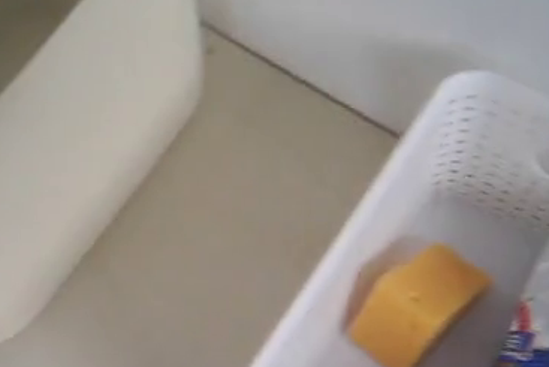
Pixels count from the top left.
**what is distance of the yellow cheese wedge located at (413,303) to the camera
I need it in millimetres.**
About 313mm.

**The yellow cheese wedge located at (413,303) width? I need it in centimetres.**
About 3.5cm.

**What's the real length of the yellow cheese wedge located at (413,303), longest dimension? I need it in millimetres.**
About 66mm.

